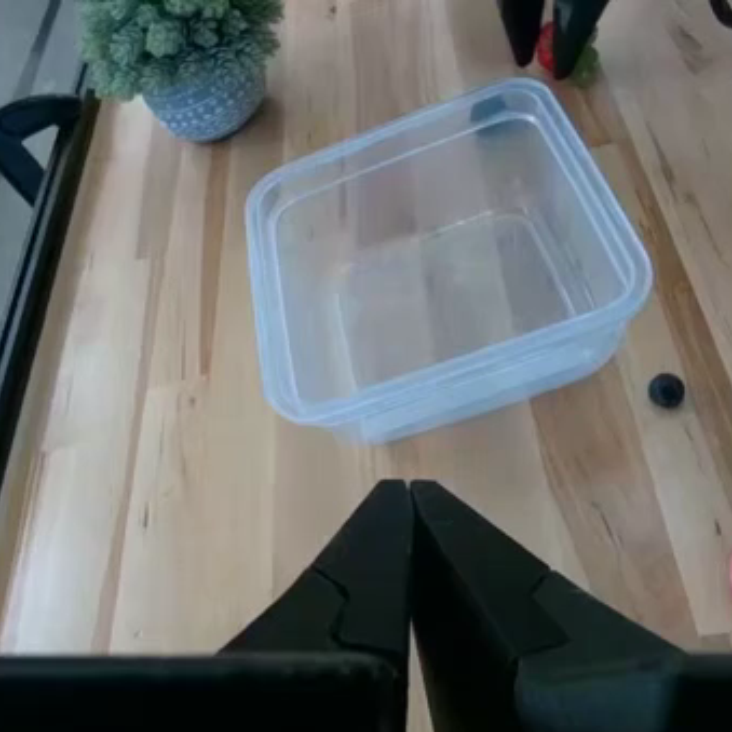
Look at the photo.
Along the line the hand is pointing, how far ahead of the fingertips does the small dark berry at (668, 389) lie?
The small dark berry at (668, 389) is 19.3 cm ahead.

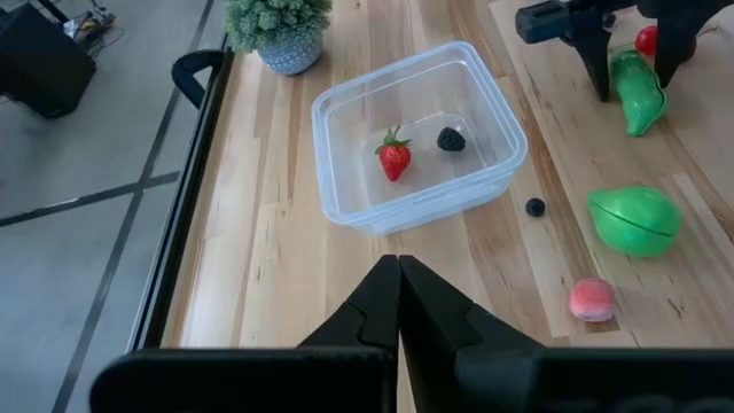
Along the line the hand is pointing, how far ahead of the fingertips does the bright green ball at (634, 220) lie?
The bright green ball at (634, 220) is 12.8 cm ahead.

